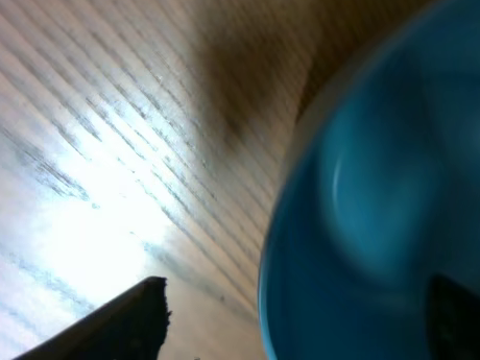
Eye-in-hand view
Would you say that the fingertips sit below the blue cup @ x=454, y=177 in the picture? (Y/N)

Y.

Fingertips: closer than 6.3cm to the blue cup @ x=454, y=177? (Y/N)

N.

